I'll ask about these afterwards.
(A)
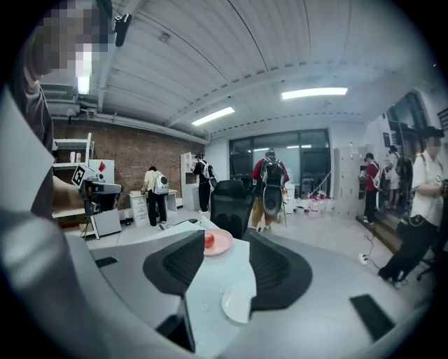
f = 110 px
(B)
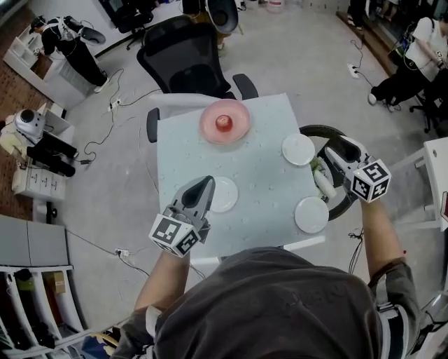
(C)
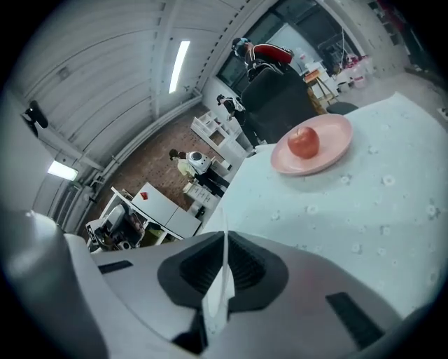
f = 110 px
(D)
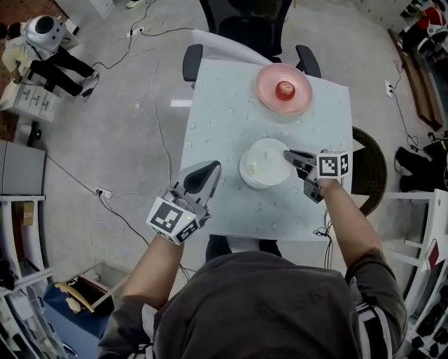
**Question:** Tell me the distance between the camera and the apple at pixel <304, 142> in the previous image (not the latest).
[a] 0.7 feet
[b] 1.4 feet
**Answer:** a

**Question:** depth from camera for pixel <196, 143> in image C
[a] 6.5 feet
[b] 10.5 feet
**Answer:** b

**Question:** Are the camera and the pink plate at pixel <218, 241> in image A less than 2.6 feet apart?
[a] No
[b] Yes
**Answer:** b

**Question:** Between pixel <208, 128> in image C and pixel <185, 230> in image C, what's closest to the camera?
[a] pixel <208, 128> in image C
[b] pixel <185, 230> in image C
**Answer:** b

